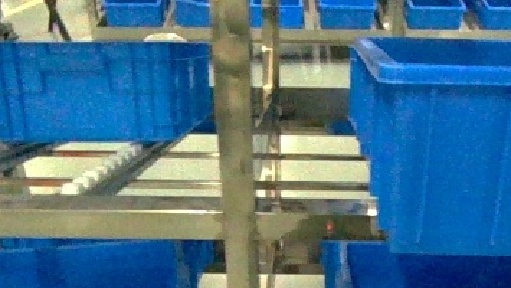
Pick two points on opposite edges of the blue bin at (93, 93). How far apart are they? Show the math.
True span ≈ 15.4 cm
Edge pixels: (93, 42), (93, 140)
Span in pixels = 140 - 42 = 98 px
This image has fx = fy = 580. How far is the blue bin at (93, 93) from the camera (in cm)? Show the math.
Depth = focal length × true span / span in pixels = 580 × 15.4 / 98 = 91.1 cm
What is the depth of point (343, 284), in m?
1.026
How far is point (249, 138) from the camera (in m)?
0.641
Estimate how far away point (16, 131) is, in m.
0.938
